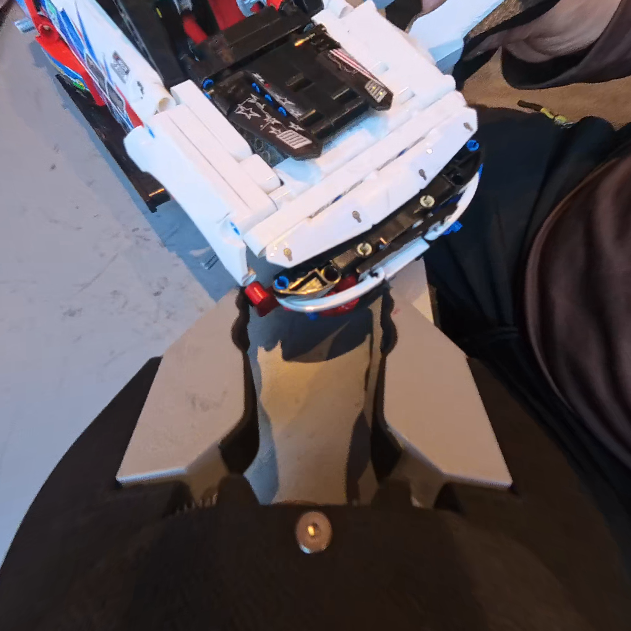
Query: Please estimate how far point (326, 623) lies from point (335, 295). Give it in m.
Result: approximately 0.094 m
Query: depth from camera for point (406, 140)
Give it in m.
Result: approximately 0.117 m
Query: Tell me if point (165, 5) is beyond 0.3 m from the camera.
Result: nope
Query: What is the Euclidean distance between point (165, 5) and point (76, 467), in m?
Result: approximately 0.166 m
